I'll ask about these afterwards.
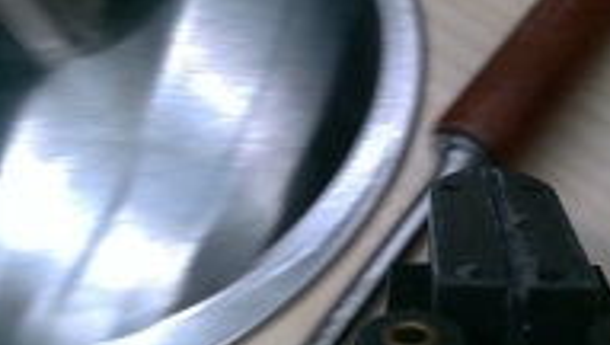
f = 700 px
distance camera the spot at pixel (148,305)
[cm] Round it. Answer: Somewhere near 14 centimeters.
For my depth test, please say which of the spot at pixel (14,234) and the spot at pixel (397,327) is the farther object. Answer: The spot at pixel (14,234).
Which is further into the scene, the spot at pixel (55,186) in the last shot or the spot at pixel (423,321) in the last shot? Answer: the spot at pixel (55,186) in the last shot
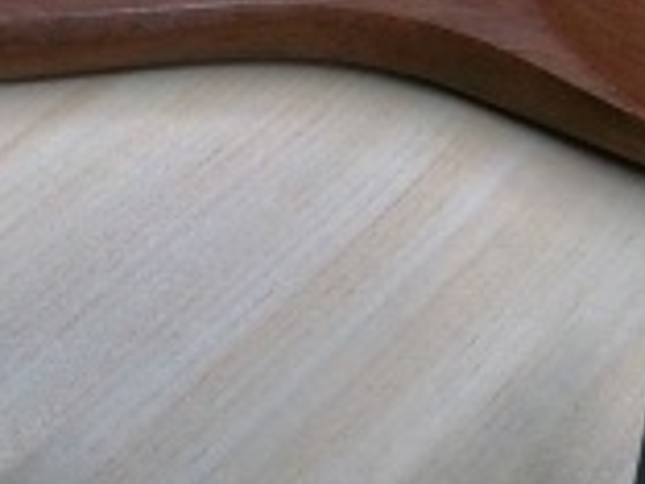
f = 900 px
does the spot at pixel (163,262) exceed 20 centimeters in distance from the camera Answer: no
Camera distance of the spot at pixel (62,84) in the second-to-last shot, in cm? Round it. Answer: Maybe 16 centimeters.
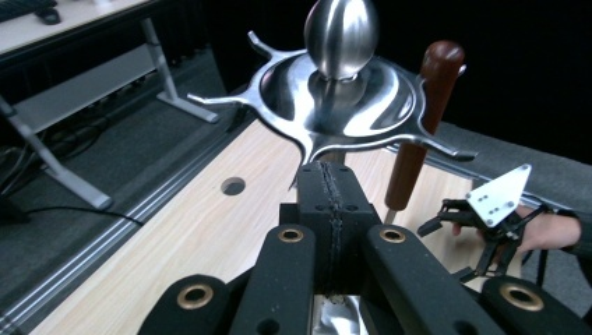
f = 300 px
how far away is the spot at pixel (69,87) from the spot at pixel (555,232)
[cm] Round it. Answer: About 187 centimeters.
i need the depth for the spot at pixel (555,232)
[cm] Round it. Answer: About 41 centimeters from the camera.
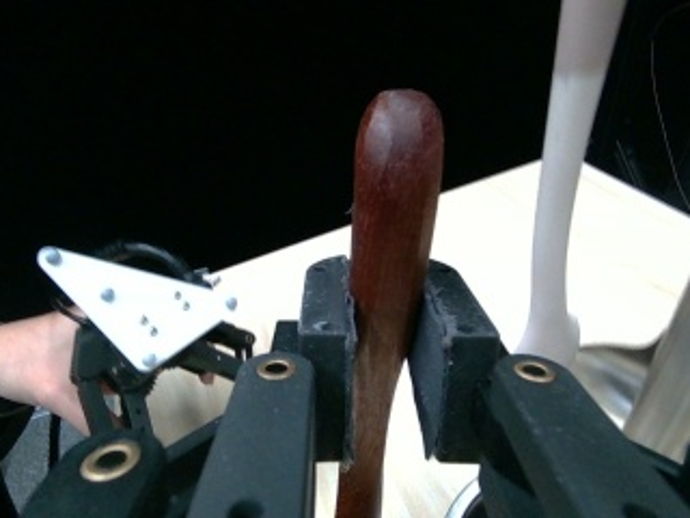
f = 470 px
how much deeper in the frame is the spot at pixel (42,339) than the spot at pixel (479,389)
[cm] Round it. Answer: by 21 centimeters
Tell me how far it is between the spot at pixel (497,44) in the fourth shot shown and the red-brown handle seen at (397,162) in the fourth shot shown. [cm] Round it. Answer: That's roughly 124 centimeters.
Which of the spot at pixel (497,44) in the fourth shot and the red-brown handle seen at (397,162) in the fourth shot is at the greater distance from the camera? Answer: My answer is the spot at pixel (497,44) in the fourth shot.
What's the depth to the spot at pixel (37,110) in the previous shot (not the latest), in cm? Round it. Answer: Approximately 139 centimeters.
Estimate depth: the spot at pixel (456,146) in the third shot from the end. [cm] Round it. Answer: Around 15 centimeters.
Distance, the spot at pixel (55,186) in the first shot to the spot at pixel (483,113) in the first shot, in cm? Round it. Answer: The distance is about 9 centimeters.
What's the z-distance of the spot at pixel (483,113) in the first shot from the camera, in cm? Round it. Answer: Around 13 centimeters.
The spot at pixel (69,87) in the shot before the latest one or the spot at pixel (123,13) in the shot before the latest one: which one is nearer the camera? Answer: The spot at pixel (123,13) in the shot before the latest one, by the look of it.
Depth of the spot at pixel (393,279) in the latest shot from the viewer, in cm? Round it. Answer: Somewhere near 8 centimeters.
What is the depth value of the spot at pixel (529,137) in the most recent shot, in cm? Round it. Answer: 136 centimeters from the camera.
